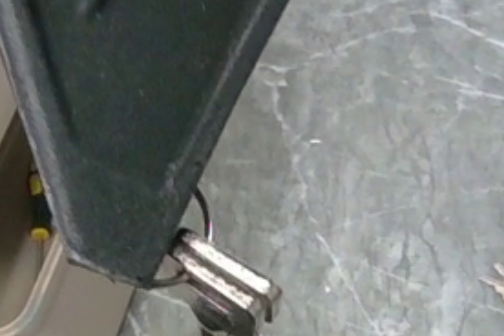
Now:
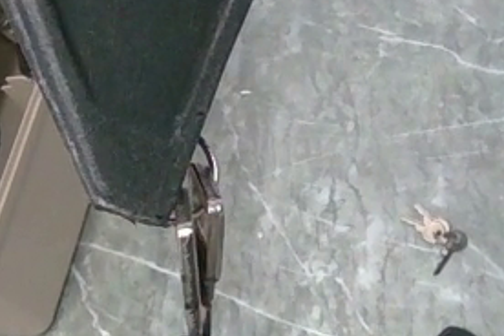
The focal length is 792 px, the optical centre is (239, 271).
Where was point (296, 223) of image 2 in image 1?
[366, 278]
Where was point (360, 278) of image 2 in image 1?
out of view
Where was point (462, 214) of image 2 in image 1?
out of view
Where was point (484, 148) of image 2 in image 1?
out of view
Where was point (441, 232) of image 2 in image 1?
out of view
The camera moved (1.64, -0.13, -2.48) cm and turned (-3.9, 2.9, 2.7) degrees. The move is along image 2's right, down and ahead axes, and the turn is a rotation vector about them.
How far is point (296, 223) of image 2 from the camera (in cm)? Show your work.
Match in image 1: (366, 278)
Lens distortion: small
Without the rotation = (366, 278) rotated by (3.9, -2.9, -2.7) degrees = (324, 219)
Disparity in x = 324 - 296 = 28 px
Pixels from centre = 324 - 239 = 85 px
Depth = (focal length · move right - pixels from centre · move ahead) / disparity = (792 · 1.64 - 85 · (-2.48)) / 28 = (1298.88 - (-210.8)) / 28 = 1509.68 / 28 = 53.9 cm
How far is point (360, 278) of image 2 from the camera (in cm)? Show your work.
Match in image 1: out of view, so can't triangulate
Depth by eye ≈ 50.4 cm
